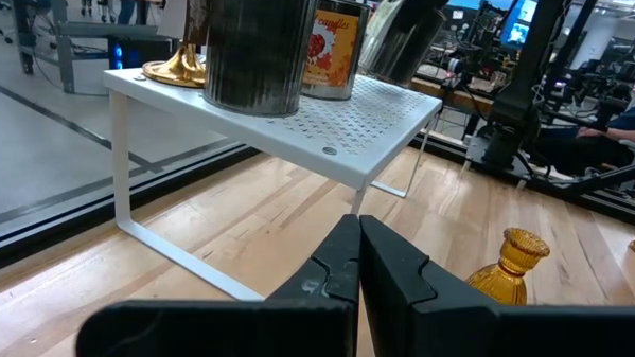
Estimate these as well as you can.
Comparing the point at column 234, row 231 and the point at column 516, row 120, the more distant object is the point at column 516, row 120.
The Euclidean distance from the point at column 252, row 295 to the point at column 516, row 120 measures 580 mm.
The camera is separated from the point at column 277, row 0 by 221 mm.
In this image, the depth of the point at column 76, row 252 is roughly 311 mm.
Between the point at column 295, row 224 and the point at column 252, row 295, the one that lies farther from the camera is the point at column 295, row 224.
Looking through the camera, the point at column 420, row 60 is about 404 mm away.
